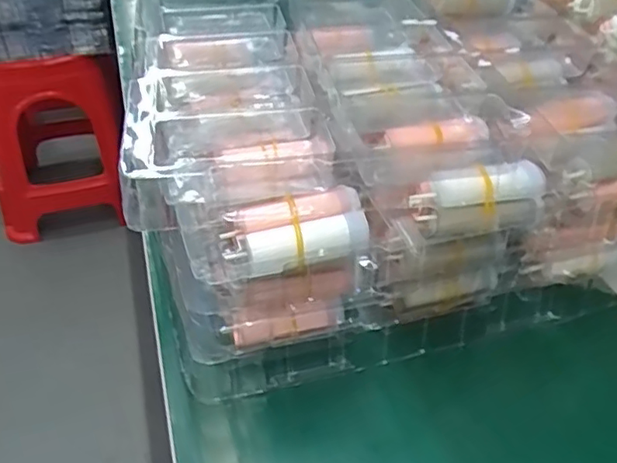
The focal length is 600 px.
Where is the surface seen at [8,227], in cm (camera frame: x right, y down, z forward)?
(-59.8, -0.9, 118.4)

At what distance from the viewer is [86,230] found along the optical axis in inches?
46.63

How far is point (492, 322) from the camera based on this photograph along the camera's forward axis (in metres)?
0.372

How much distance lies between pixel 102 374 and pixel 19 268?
1.234 ft

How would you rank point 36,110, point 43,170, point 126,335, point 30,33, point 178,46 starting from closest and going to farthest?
point 178,46, point 30,33, point 126,335, point 36,110, point 43,170

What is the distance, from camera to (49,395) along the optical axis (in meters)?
1.041

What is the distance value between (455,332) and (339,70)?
0.183 metres

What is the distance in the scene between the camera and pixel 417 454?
466 millimetres

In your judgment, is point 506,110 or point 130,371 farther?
point 130,371

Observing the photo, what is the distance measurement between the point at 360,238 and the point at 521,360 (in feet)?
0.611

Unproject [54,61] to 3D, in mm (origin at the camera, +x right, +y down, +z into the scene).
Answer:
(-380, -254, 893)

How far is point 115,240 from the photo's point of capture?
120.9 centimetres

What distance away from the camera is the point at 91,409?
1.053 meters

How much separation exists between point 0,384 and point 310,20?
0.897 metres

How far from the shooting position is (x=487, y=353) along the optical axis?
1.269ft

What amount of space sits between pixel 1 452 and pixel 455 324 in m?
0.963

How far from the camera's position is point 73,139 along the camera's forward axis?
1.220m

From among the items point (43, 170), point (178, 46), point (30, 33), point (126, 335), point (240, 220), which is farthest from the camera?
point (43, 170)

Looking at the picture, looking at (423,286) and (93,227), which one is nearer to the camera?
(423,286)

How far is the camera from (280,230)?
28.2 centimetres

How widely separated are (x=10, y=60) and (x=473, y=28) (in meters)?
0.703

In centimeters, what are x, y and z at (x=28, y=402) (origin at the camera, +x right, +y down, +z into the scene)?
(-48.9, 29.7, 103.9)

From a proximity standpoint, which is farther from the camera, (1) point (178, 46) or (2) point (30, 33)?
(2) point (30, 33)
